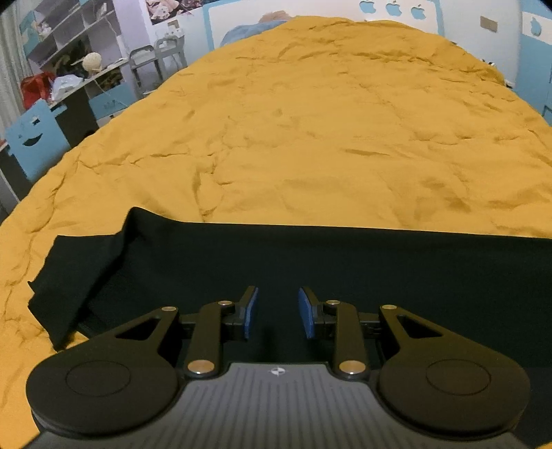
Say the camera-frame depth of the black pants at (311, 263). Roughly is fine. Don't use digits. Nine inches
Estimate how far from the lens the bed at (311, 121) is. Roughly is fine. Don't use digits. Seventeen inches
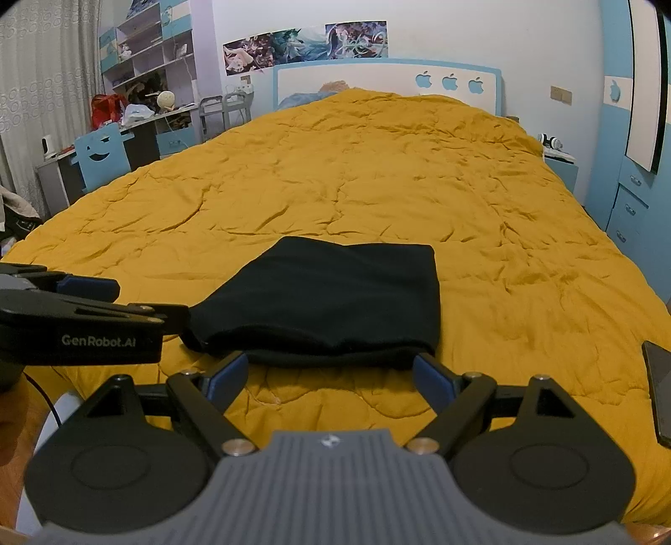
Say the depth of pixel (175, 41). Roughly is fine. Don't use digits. Sixty-two inches
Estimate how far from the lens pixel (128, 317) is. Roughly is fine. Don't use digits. Five inches
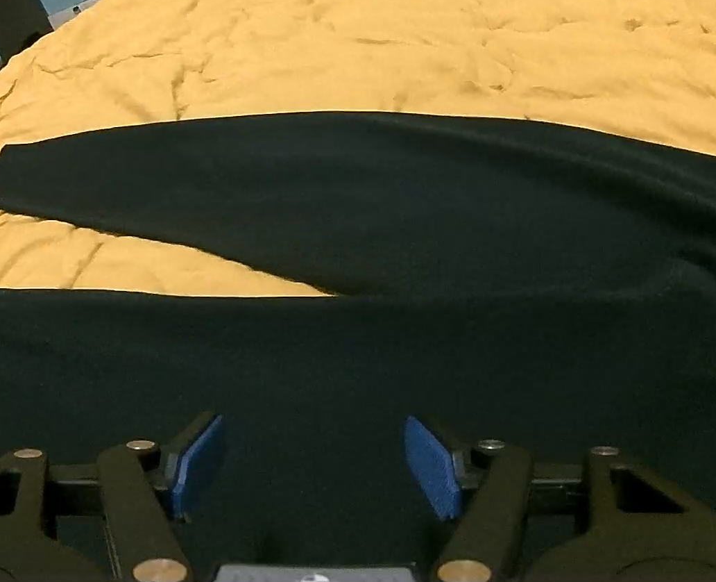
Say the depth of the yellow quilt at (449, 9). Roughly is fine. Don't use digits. Twenty-three inches
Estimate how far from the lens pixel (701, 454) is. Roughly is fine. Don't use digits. Seven inches
